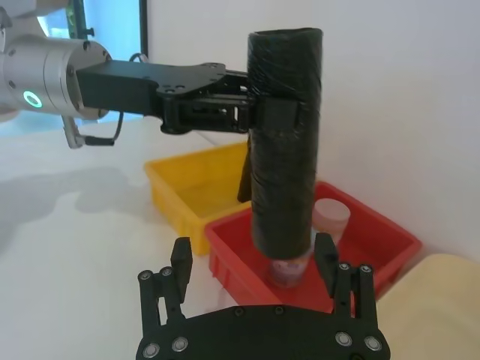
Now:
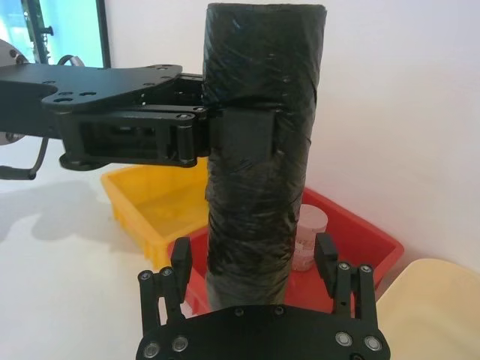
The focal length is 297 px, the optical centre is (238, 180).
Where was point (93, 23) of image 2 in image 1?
[133, 25]
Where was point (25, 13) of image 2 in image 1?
[69, 16]
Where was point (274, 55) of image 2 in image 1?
moved
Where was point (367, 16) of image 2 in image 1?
[396, 26]
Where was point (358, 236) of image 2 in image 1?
[377, 231]
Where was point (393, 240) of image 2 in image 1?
[410, 235]
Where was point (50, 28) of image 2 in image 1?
[92, 29]
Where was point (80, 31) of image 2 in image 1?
[120, 33]
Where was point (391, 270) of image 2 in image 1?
[408, 264]
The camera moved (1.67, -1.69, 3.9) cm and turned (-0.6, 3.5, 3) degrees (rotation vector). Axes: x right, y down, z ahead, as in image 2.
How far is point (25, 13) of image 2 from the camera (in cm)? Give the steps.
In image 1: (69, 16)
Lens distortion: small
Without the rotation = (69, 16) rotated by (0.6, -3.5, -3) degrees = (34, 15)
Parallax in x = 34 - 25 = 9 px, too small to triangulate
Depth by eye ~ 135.3 cm
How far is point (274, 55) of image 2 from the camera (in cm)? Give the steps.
In image 1: it moved, so can't triangulate
Depth by eye ~ 10.0 cm
